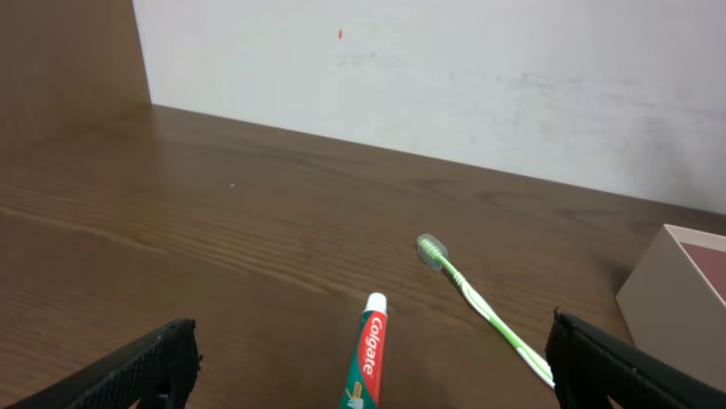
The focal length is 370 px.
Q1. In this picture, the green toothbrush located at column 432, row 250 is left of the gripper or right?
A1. Right.

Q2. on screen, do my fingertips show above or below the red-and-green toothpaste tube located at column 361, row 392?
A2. Above.

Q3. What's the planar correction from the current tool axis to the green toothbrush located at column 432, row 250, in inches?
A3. Right: 2.6 inches; down: 5.1 inches.

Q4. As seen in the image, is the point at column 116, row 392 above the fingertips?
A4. No.

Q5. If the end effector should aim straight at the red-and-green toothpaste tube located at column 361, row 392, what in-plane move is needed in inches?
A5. Left: 0.1 inches; down: 5.5 inches.

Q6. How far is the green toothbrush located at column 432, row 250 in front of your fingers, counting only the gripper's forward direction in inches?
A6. 9.4 inches.

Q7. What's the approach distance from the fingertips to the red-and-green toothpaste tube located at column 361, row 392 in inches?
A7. 3.5 inches.

